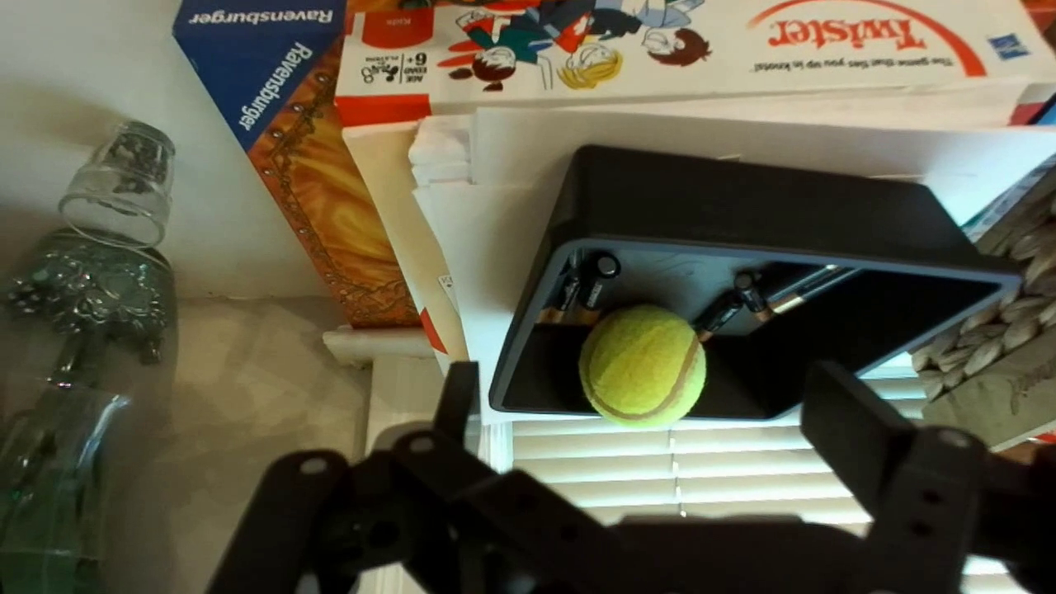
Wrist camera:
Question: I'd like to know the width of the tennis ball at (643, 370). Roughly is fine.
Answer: 61 millimetres

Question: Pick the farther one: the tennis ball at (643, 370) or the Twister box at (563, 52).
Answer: the tennis ball

